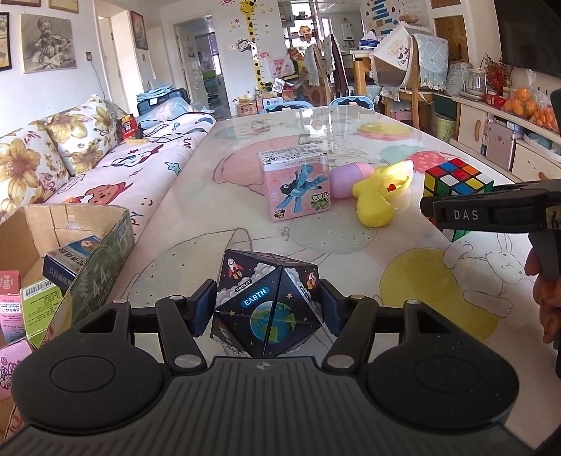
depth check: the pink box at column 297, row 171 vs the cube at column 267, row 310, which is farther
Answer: the pink box
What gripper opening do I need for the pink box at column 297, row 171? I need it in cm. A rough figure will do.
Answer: 6 centimeters
